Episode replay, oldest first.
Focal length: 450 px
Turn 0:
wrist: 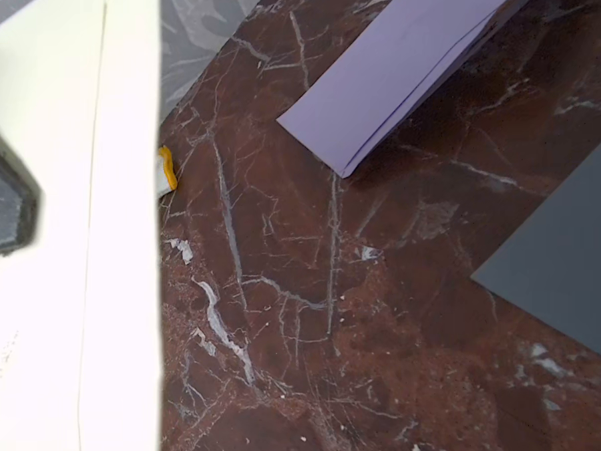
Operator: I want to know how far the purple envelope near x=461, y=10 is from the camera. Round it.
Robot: 0.41m
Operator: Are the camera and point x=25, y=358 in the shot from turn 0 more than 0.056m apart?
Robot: yep
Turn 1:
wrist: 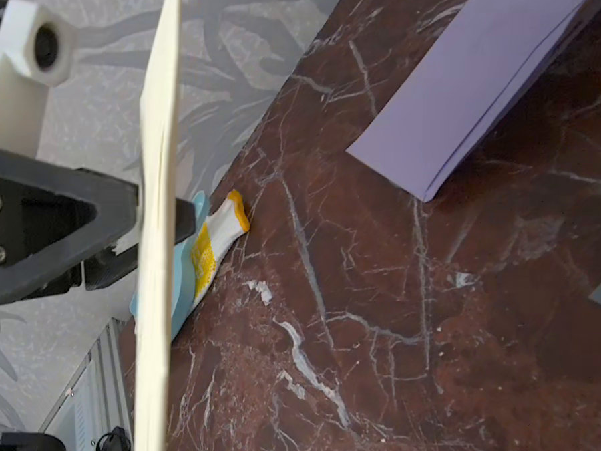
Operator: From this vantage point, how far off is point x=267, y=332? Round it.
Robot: 0.43m
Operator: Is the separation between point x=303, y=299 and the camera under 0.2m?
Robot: nope
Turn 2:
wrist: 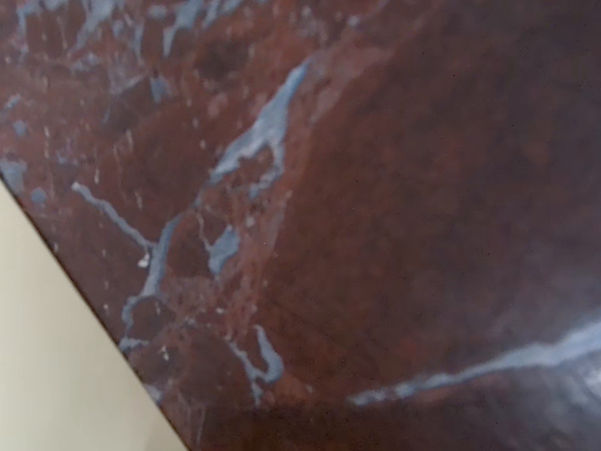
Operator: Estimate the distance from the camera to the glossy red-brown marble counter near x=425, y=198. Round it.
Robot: 0.08m
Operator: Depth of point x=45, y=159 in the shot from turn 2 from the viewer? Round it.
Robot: 0.08m
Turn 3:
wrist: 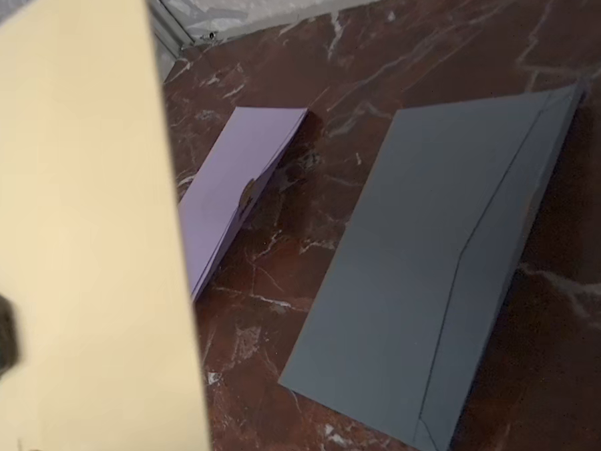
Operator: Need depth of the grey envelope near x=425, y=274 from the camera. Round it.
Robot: 0.32m
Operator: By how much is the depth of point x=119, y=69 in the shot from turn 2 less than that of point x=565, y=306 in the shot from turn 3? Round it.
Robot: 0.20m
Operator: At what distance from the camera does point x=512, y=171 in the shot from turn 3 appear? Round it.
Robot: 0.33m
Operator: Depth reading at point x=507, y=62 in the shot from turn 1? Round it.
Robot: 0.39m
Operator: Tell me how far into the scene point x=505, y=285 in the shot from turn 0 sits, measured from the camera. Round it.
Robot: 0.29m
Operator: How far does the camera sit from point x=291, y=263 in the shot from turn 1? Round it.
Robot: 0.45m
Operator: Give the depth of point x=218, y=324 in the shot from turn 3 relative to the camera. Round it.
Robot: 0.39m
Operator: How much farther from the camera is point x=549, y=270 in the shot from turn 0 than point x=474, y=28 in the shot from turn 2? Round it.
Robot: 0.20m
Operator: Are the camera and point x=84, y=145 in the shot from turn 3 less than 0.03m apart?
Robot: nope
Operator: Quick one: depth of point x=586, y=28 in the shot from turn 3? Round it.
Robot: 0.37m
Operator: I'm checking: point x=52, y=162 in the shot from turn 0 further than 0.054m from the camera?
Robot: yep
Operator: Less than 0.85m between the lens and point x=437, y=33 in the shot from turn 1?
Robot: yep
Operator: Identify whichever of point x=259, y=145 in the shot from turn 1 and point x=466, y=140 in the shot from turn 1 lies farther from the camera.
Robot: point x=259, y=145 in the shot from turn 1
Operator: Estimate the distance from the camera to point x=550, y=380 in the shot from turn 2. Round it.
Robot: 0.08m
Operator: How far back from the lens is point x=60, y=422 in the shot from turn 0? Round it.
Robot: 0.11m
